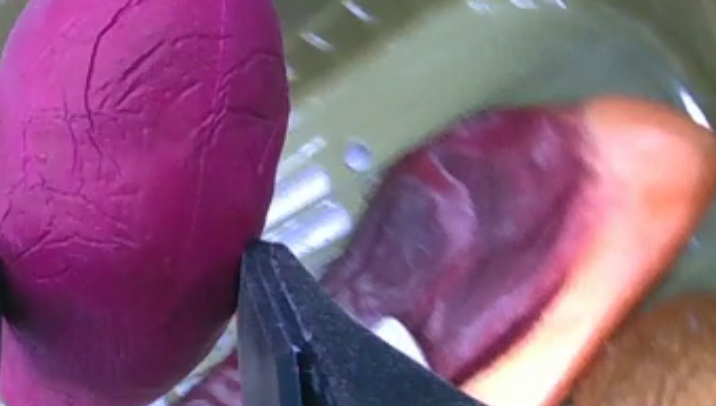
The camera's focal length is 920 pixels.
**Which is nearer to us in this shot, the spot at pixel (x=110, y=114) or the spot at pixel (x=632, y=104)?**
The closer one is the spot at pixel (x=110, y=114).

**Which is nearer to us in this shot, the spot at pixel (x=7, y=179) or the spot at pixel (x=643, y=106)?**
The closer one is the spot at pixel (x=7, y=179).

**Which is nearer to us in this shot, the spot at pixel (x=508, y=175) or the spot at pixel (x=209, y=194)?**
The closer one is the spot at pixel (x=209, y=194).

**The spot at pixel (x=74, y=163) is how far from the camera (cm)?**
The spot at pixel (x=74, y=163) sits about 12.3 centimetres away.

